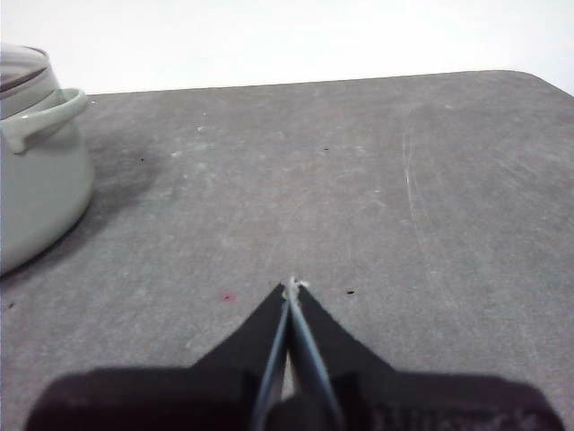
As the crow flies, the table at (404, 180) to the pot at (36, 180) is 0.331 m.
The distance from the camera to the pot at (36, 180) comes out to 0.309 m.
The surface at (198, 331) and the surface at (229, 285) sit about 0.045 m from each other.
